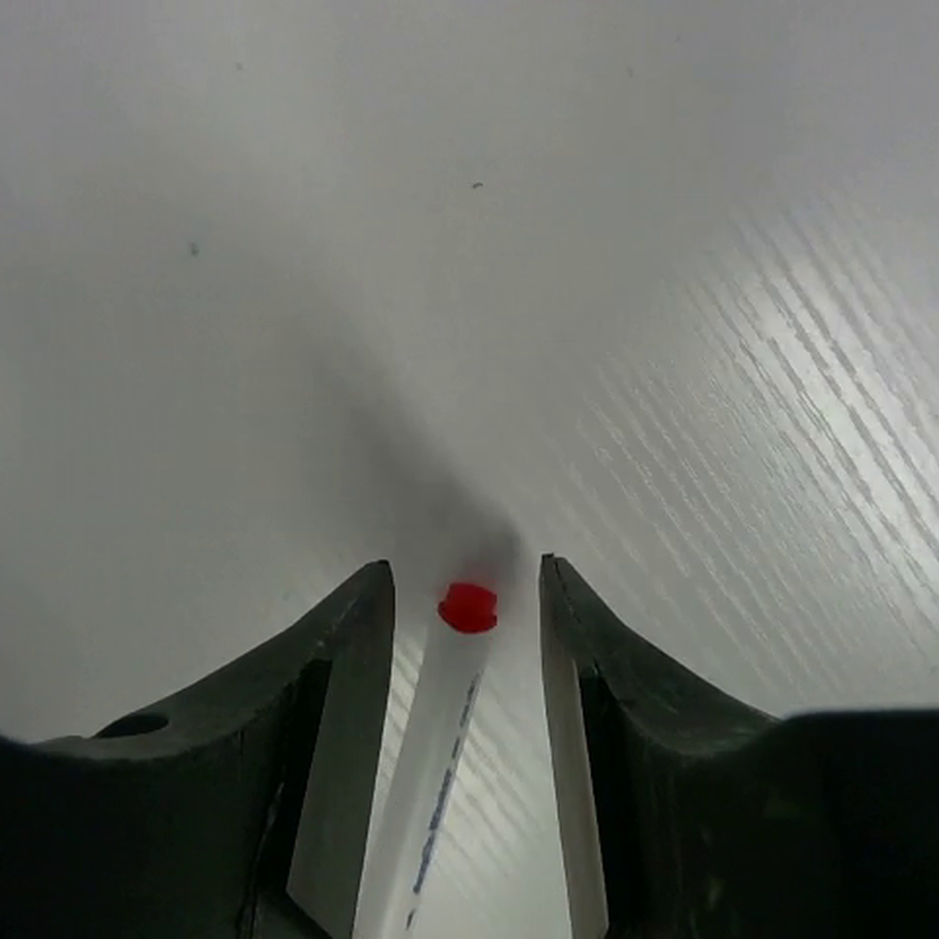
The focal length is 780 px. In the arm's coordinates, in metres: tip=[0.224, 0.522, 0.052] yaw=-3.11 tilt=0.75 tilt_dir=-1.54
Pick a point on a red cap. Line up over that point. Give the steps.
Red cap: at (470, 607)
Spot straight below the gripper: (469, 556)
Gap right in the picture: about 0.001 m
Gap up in the picture: about -0.011 m
Picture right, in the arm's axes = (cos(yaw), sin(yaw)) = (cos(-3.11), sin(-3.11)) = (-1.000, -0.032)
Picture up, in the arm's axes = (-sin(yaw), cos(yaw)) = (0.032, -1.000)
Move = gap right * picture right + gap up * picture up = 0.001 * (-1.000, -0.032) + (-0.011) * (0.032, -1.000) = (-0.001, 0.011) m
New position = tip + move = (0.224, 0.522) + (-0.001, 0.011) = (0.223, 0.533) m
Distance to move = sqrt((-0.001)^2 + 0.011^2) = 0.011 m
Lined up to begin with (within 0.02 m)? 0.011 < 0.02, so yes
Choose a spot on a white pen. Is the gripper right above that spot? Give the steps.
White pen: at (456, 650)
Spot straight below the gripper: (469, 556)
Gap right in the picture: about -0.003 m
Gap up in the picture: about -0.022 m
Picture right, in the arm's axes = (cos(yaw), sin(yaw)) = (cos(-3.11), sin(-3.11)) = (-1.000, -0.032)
Picture up, in the arm's axes = (-sin(yaw), cos(yaw)) = (0.032, -1.000)
Move = gap right * picture right + gap up * picture up = -0.003 * (-1.000, -0.032) + (-0.022) * (0.032, -1.000) = (0.002, 0.022) m
New position = tip + move = (0.224, 0.522) + (0.002, 0.022) = (0.226, 0.544) m
Distance to move = sqrt(0.002^2 + 0.022^2) = 0.022 m
Lined up (within 0.02 m)? 0.022 >= 0.02, so no
